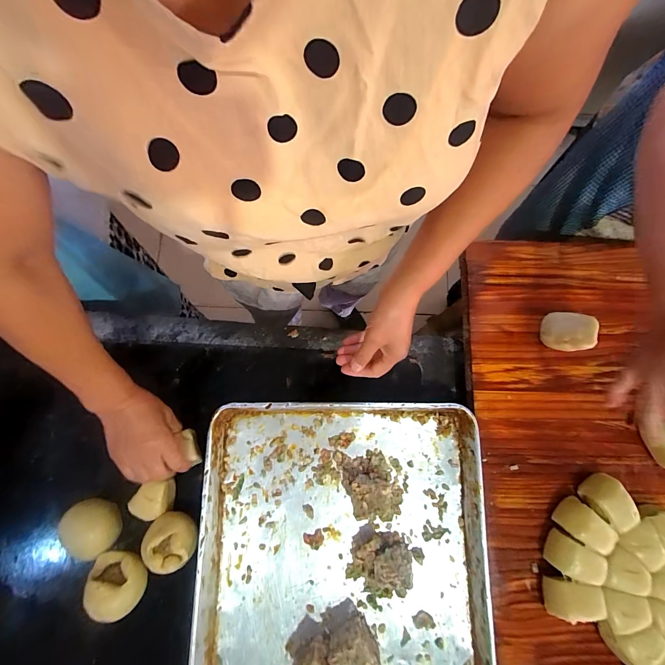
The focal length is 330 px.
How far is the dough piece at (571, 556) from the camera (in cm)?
44.6
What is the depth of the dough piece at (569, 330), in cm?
50.7
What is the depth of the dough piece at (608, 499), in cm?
46.6
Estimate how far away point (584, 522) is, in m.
0.435
